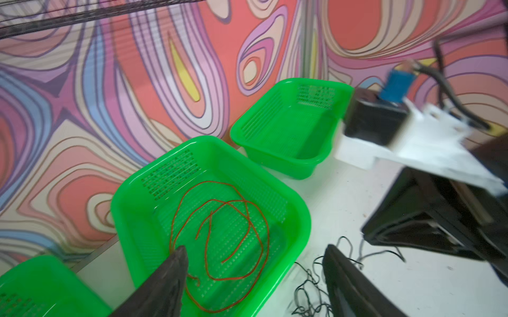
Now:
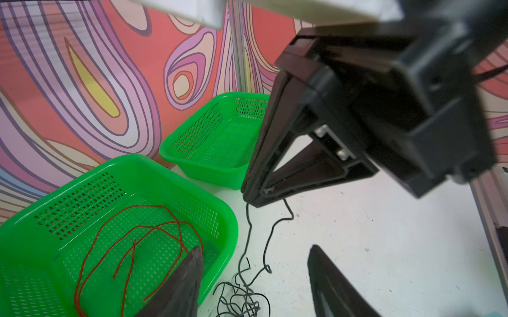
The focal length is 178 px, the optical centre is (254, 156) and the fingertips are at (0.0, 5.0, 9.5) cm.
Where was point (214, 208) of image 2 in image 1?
[286, 196]
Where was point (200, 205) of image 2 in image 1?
[270, 191]
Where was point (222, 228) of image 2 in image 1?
[293, 216]
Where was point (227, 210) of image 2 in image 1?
[300, 202]
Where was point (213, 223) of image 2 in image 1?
[281, 209]
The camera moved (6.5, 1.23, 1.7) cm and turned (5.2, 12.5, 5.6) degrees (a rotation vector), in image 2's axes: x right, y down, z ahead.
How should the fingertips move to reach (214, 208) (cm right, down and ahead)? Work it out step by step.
Match in image 1: (286, 196)
Lens distortion: small
Corrected for the turn = (286, 196) rotated by (-5.2, -12.5, -5.6) degrees = (252, 211)
Parallax in x = 252 − 214 = 38 px
Pixels from centre = 252 − 254 = -2 px
Depth = (focal length × move right − pixels from centre × move ahead) / parallax = (178 × 6.5 − (-2) × 1.7) / 38 = (1157 − (-3.4)) / 38 = 1160.4 / 38 = 30.5 cm
Right of the camera ≈ -6.9 cm
Down from the camera ≈ 8.4 cm
Offset = (right, down, depth) − fingertips = (-6.9, 8.4, 30.5) − (0.0, 5.0, 9.5) = (-6.9, 3.4, 21.0) cm
Between the fingers? no
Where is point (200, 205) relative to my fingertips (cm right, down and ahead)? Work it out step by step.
Match in image 1: (270, 191)
Lens distortion: small
Corrected for the turn = (270, 191) rotated by (-5.2, -12.5, -5.6) degrees = (235, 208)
Parallax in x = 235 − 200 = 35 px
Pixels from centre = 235 − 254 = -19 px
Depth = (focal length × move right − pixels from centre × move ahead) / parallax = (178 × 6.5 − (-19) × 1.7) / 35 = (1157 − (-32.3)) / 35 = 1189.3 / 35 = 34.0 cm
Right of the camera ≈ -10.4 cm
Down from the camera ≈ 8.9 cm
Offset = (right, down, depth) − fingertips = (-10.4, 8.9, 34.0) − (0.0, 5.0, 9.5) = (-10.4, 3.9, 24.5) cm
Between the fingers? no
